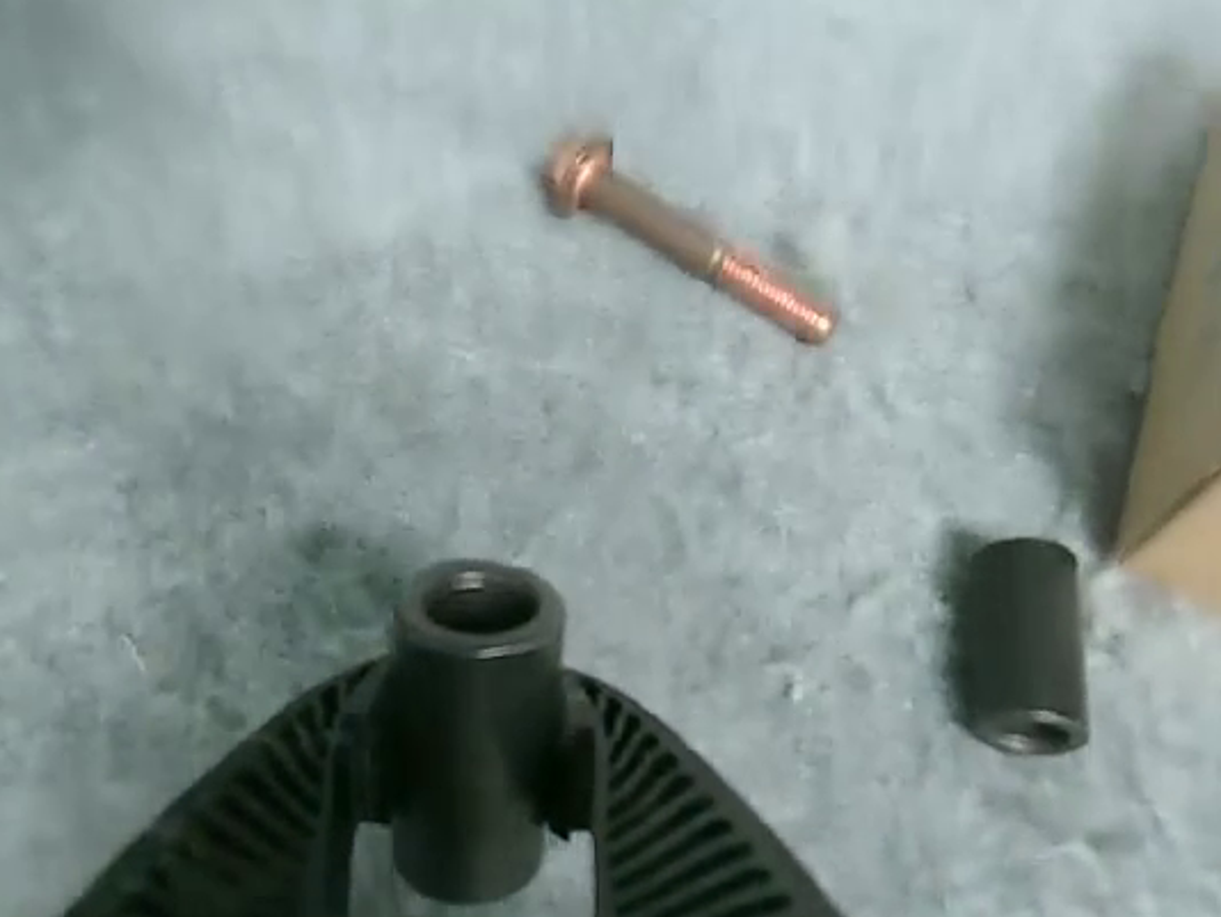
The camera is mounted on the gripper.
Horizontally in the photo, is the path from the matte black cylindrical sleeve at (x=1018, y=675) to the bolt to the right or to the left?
left

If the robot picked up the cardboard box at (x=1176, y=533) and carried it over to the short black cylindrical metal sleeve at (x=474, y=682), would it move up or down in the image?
down

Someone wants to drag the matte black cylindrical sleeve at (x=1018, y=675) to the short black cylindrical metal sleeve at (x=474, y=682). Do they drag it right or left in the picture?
left

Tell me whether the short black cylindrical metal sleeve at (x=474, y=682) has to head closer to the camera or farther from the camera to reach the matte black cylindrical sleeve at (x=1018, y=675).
farther

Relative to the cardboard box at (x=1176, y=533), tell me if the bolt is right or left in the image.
left

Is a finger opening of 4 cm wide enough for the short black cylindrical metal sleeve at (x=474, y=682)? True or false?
true

